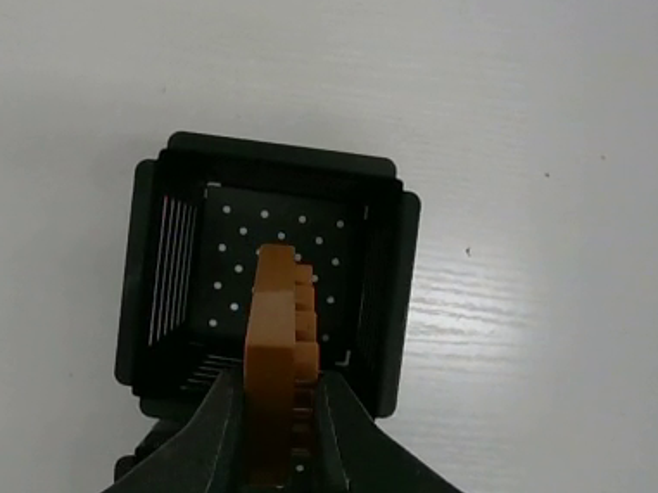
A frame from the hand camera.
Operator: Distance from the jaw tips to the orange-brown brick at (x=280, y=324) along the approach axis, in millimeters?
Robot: 5
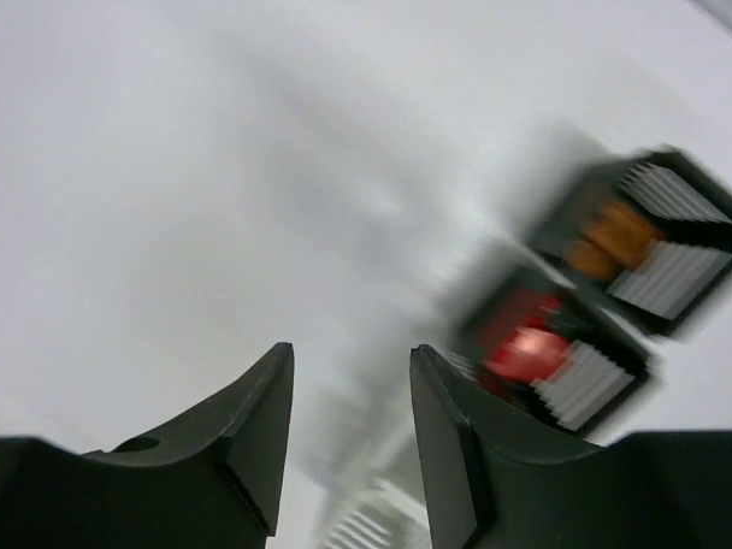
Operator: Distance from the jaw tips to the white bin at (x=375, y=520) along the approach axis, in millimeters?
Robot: 30
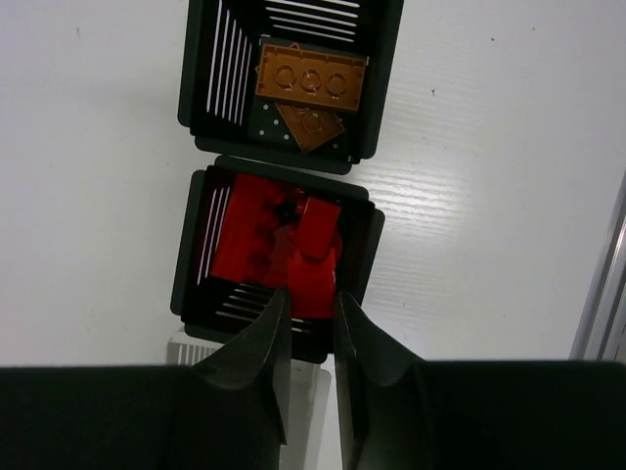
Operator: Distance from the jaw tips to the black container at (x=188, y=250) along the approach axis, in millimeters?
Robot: 29
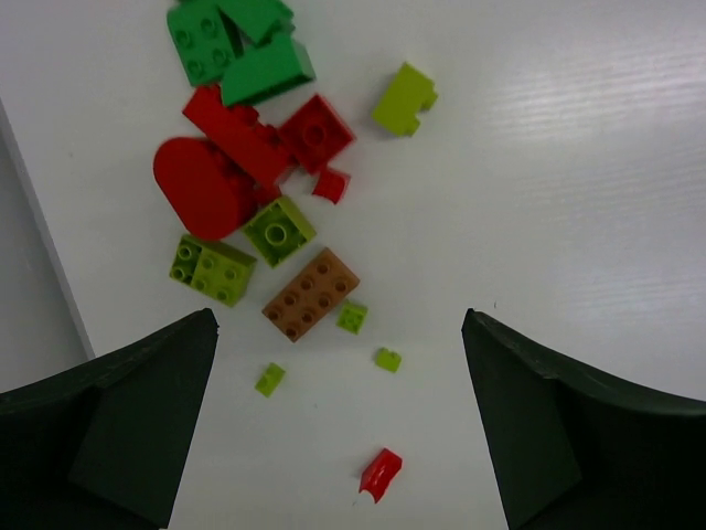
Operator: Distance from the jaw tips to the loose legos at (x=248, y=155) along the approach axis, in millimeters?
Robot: 118
